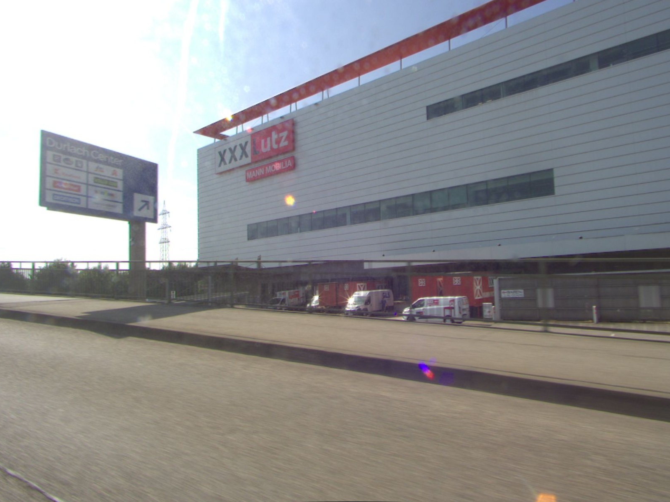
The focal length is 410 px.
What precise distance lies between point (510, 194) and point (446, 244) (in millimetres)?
8075

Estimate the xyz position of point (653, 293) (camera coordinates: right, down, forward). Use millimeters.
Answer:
(18870, 2442, 23606)

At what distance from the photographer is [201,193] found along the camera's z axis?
73.4 metres

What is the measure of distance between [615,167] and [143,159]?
37.2 meters

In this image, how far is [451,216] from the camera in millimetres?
43902

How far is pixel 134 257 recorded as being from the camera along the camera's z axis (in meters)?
13.7

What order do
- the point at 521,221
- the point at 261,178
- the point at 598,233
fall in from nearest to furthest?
1. the point at 598,233
2. the point at 521,221
3. the point at 261,178

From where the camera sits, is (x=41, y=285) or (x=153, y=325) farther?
(x=41, y=285)

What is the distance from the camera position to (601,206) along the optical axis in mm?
35228

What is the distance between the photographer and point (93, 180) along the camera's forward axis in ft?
40.8

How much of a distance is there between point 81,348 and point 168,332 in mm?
1350

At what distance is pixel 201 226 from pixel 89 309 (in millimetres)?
64969

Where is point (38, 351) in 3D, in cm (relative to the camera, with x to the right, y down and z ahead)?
(-481, 157, 685)

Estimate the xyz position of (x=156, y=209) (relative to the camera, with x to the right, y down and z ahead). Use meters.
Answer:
(-6.03, -1.35, 14.23)

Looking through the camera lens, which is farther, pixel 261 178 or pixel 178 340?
pixel 261 178

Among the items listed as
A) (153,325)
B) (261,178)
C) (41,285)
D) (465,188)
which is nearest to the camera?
(153,325)

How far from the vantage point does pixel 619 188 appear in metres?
34.5

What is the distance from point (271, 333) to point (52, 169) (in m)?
8.67

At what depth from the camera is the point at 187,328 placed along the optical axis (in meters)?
7.69

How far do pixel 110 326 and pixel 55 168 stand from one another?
5757 mm

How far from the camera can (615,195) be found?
34623mm

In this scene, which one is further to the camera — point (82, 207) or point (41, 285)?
point (41, 285)

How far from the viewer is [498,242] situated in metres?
40.6
